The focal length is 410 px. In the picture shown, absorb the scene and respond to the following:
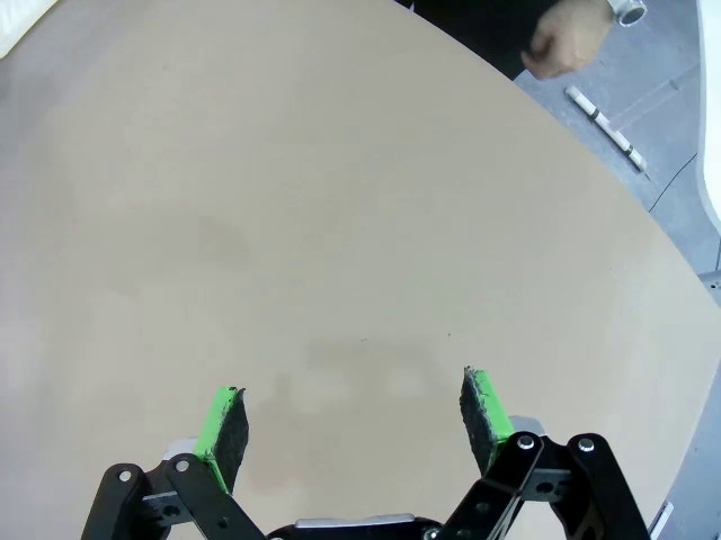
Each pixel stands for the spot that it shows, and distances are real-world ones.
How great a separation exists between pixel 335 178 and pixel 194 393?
0.556ft

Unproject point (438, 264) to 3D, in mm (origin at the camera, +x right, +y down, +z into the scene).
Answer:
(54, -9, 273)

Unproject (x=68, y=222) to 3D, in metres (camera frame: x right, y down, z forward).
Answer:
(-0.206, -0.039, 0.231)

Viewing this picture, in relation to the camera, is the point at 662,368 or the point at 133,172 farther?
the point at 662,368

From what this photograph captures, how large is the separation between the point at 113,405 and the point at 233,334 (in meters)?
0.098

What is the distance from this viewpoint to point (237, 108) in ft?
0.864

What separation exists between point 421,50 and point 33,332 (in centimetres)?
37.2

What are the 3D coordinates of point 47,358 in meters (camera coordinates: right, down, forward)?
(-0.215, 0.056, 0.216)

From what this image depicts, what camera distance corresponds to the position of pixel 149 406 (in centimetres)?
22.7

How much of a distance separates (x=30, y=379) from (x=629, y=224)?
1.661ft

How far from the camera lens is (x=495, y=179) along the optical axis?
291 mm

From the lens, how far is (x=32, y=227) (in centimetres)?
22.5

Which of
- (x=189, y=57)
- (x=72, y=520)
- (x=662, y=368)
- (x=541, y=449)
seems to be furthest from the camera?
(x=662, y=368)

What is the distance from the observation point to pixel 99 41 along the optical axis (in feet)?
0.822

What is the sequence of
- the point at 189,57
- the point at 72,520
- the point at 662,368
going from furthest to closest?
the point at 662,368 → the point at 189,57 → the point at 72,520

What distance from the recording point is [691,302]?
12.61 inches

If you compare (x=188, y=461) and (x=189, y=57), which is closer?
(x=188, y=461)

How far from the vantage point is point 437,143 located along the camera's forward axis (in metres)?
0.287

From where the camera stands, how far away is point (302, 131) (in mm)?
269

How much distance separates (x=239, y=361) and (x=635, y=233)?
1.158 ft

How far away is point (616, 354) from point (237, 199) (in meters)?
0.324

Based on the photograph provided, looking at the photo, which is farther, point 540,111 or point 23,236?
point 540,111

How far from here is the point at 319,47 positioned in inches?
11.08
